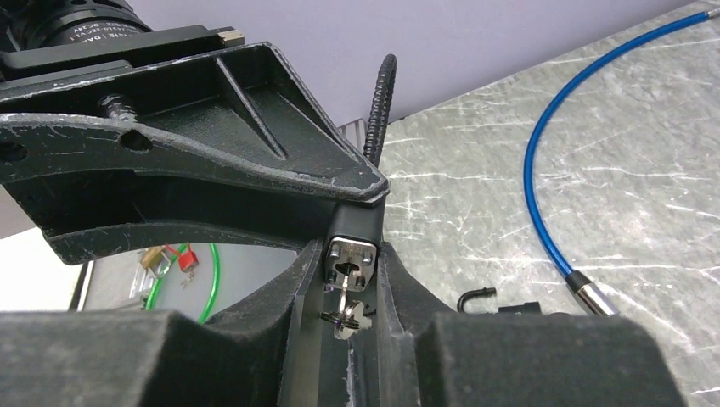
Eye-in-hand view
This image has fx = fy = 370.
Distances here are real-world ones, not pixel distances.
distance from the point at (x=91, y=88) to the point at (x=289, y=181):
7 cm
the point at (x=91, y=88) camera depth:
12 cm
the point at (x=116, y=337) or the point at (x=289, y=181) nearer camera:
the point at (x=116, y=337)
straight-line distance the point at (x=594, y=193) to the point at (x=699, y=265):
13 cm
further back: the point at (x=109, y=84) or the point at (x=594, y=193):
the point at (x=594, y=193)
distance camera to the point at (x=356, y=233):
12 cm
